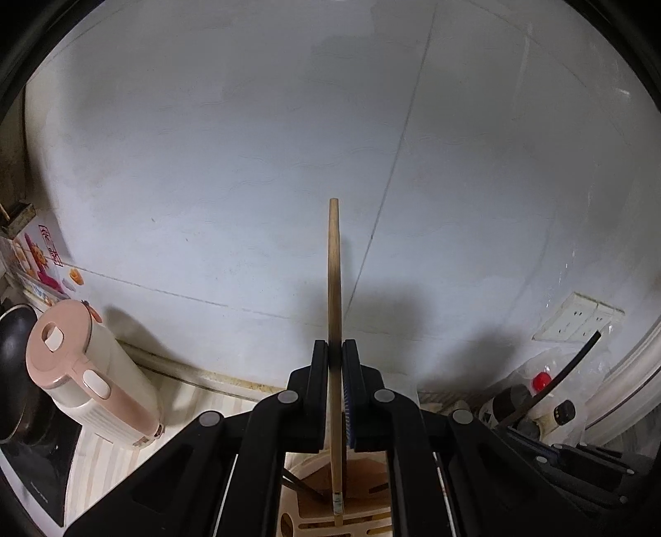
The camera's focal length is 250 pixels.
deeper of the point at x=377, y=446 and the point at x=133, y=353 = The point at x=133, y=353
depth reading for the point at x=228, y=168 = 16cm
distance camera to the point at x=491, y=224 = 18cm
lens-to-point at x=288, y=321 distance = 27cm
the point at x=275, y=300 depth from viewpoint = 25cm
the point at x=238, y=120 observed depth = 14cm
